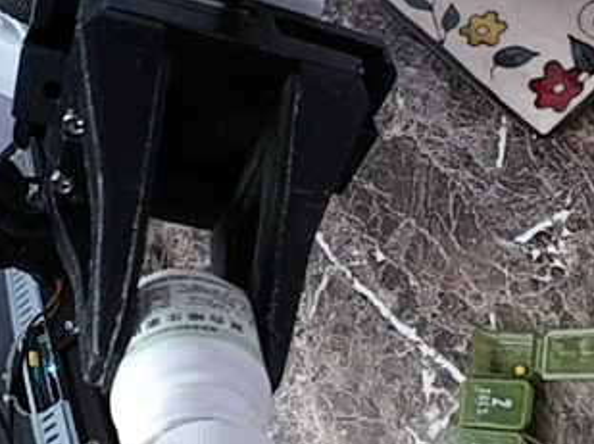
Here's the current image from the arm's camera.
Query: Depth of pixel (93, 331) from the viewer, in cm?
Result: 12.0
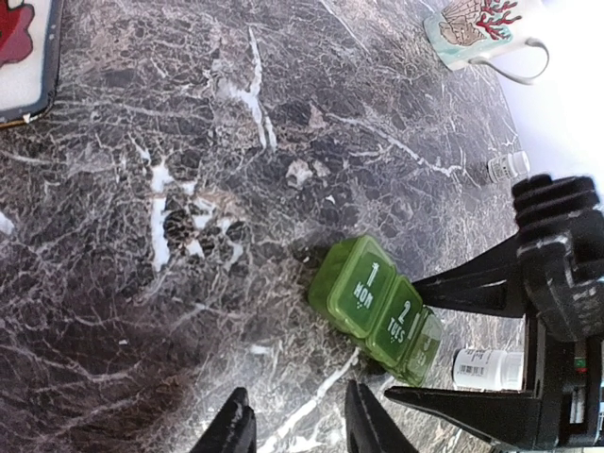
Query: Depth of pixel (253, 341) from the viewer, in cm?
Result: 12.5
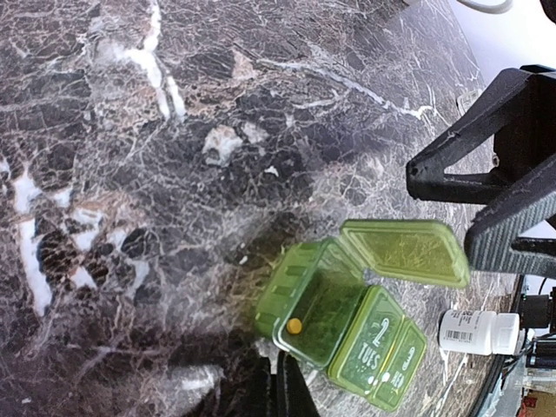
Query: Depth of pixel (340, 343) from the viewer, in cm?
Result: 9.1
